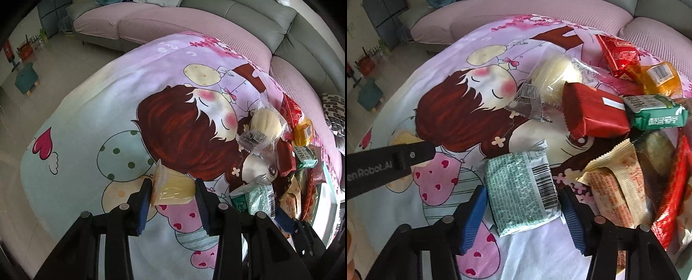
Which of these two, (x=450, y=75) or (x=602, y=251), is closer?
(x=602, y=251)

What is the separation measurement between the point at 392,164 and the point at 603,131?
0.152 m

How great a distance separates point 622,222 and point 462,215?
0.101 meters

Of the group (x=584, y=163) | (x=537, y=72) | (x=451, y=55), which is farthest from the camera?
(x=451, y=55)

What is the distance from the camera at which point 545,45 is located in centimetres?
22.5

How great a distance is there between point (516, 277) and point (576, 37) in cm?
35.4

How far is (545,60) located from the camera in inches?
6.40

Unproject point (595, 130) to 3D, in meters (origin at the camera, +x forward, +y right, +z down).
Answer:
(0.123, 0.063, -0.009)

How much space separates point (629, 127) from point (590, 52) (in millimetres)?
156

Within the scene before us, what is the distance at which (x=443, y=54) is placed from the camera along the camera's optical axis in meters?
0.274

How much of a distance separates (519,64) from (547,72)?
75 mm

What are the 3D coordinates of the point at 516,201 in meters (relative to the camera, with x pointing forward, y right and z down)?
(0.107, -0.002, 0.043)

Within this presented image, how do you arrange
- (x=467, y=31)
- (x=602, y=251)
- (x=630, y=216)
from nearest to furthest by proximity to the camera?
(x=602, y=251) → (x=630, y=216) → (x=467, y=31)

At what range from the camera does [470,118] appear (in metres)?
0.181

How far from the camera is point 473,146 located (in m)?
0.163

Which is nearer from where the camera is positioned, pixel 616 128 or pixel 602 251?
pixel 602 251

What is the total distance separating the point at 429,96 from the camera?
0.682ft

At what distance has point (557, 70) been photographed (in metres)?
0.148

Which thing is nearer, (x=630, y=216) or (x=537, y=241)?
(x=630, y=216)

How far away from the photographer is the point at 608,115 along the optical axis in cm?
12.3

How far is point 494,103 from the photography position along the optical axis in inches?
7.43

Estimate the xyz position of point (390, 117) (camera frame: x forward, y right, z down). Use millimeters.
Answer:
(206, -218, -42)

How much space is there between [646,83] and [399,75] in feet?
7.290
